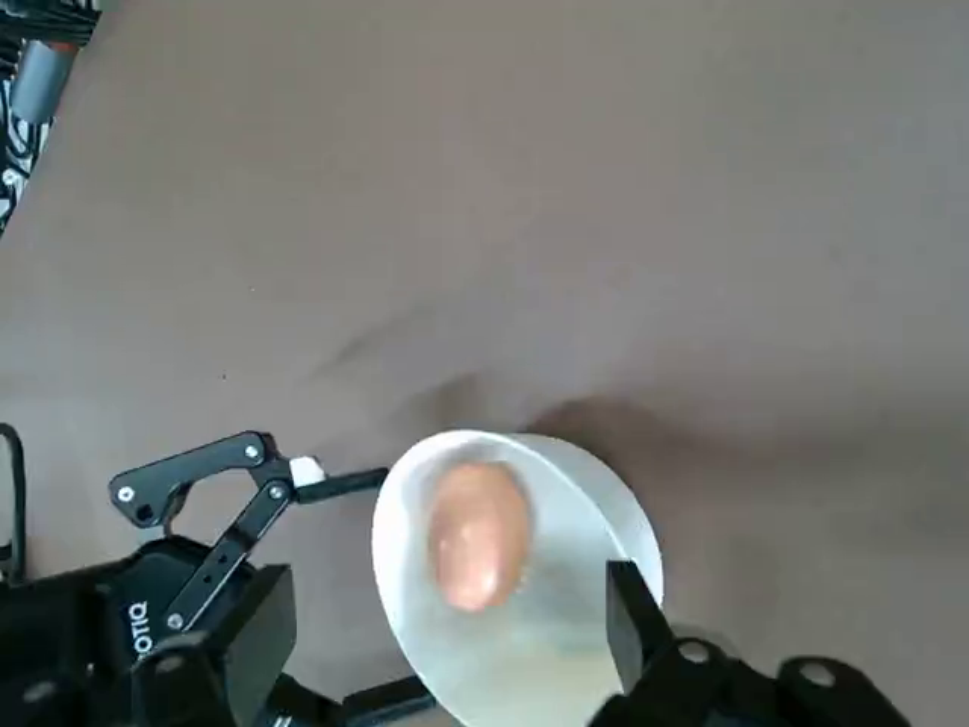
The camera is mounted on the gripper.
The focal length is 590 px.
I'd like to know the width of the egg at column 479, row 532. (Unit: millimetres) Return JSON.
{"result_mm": 39}
